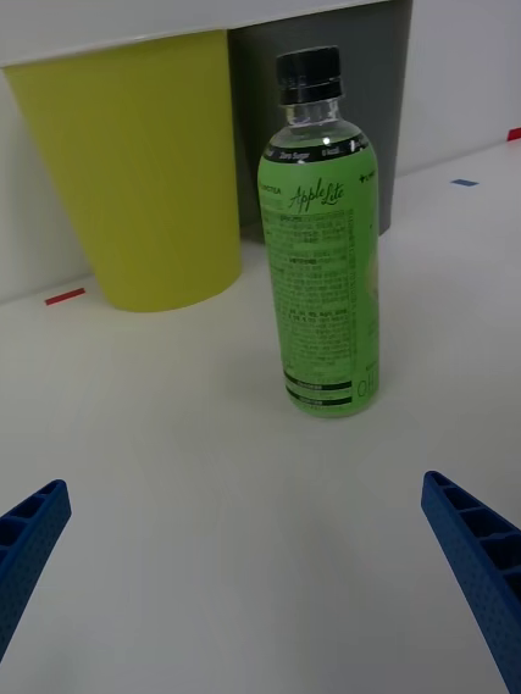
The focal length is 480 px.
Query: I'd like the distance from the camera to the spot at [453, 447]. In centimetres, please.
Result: I'd say 28.0 centimetres.
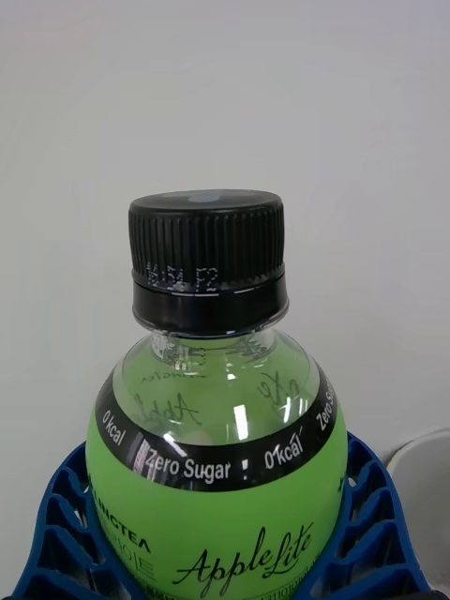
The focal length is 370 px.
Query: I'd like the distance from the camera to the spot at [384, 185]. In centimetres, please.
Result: I'd say 26.1 centimetres.
